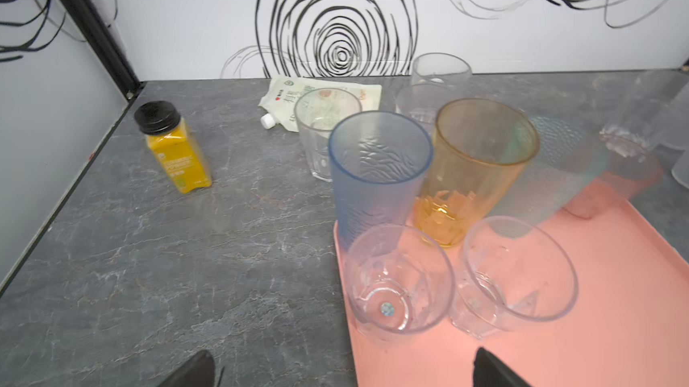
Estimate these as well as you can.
[request] Which of the amber tumbler @ (485, 135) or the blue tumbler @ (380, 147) does not have the other one to its right, from the camera's view?
[A] the blue tumbler
[B] the amber tumbler
[reply] [B]
[request] Scanning sideways across the image, starting from which edge, left or right, would the amber tumbler @ (485, 135) turn up sooner?
[A] left
[B] right
[reply] [B]
[request] Which half of the photo could you skip when looking for the part of the salmon-pink tray @ (630, 363), left or right?
[A] right
[B] left
[reply] [B]
